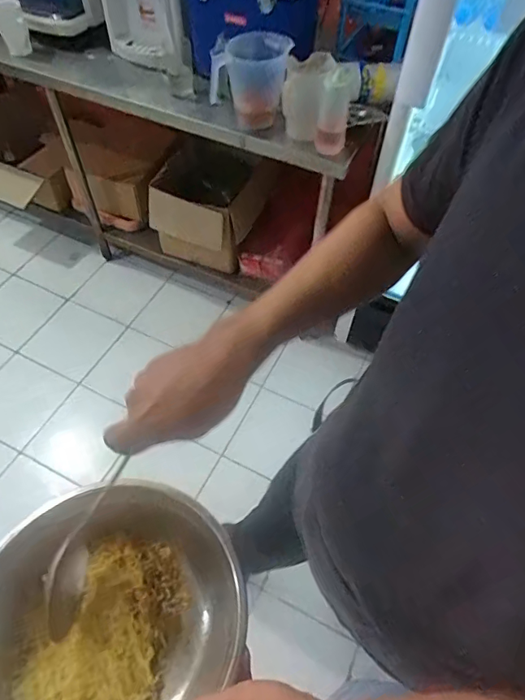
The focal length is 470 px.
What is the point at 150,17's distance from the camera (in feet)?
4.30

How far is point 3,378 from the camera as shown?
1.68 meters

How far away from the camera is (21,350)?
5.731ft

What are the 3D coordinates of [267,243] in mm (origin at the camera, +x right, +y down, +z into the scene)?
(19, -383, 1670)

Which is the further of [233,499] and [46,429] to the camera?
[46,429]

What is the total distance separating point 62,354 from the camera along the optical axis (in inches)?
68.60

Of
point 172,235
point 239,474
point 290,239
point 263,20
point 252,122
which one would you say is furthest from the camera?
point 290,239

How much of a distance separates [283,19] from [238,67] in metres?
0.18

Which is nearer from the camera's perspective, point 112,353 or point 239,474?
point 239,474

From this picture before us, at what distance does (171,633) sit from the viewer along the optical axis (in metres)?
0.48

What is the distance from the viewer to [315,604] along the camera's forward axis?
1.30m

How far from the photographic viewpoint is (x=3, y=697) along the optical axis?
41.7cm

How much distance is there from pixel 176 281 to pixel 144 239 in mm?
206

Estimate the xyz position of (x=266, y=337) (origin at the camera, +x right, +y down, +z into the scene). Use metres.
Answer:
(0.004, -0.011, 0.405)

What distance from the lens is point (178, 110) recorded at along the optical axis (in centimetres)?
130.8

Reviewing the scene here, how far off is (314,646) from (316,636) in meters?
0.03

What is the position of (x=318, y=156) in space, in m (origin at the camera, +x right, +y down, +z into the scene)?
(0.142, -0.494, 1.187)

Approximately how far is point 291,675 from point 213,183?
136.2 cm

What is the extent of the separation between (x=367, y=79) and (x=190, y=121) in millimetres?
465

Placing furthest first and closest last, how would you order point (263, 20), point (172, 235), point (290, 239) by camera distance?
point (290, 239) > point (172, 235) > point (263, 20)

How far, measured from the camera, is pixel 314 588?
4.340 ft

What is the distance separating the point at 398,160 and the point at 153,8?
82.7 cm

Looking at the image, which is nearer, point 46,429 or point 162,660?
point 162,660
